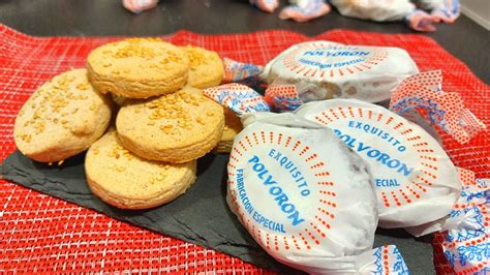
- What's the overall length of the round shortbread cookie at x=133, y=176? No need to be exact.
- It's 45 millimetres long.
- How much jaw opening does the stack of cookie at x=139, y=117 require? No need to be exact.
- That'd be about 97 millimetres.
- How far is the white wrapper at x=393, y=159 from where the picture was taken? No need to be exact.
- Somewhere near 260 millimetres.
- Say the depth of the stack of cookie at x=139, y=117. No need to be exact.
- Depth: 281 millimetres.
